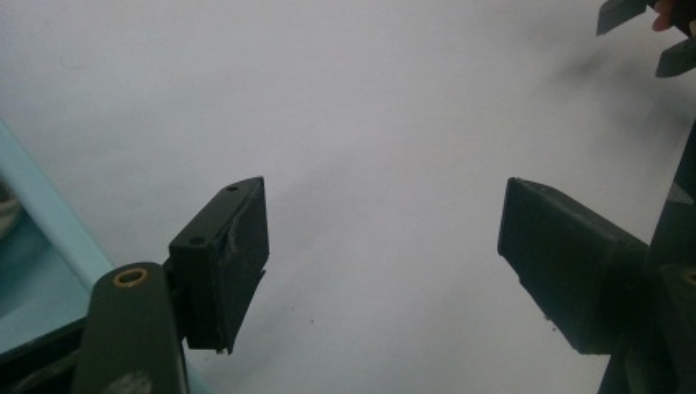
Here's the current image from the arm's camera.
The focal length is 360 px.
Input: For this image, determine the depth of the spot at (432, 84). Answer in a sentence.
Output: It's 259 mm away.
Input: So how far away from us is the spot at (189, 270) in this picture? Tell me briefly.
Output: Maybe 69 mm.
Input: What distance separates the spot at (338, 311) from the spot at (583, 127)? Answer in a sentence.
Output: The distance is about 262 mm.
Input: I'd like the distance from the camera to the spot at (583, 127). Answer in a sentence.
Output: I'd estimate 294 mm.
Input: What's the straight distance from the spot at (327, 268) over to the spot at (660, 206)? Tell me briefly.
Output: ~278 mm
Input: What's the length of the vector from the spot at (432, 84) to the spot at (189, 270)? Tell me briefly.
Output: approx 233 mm
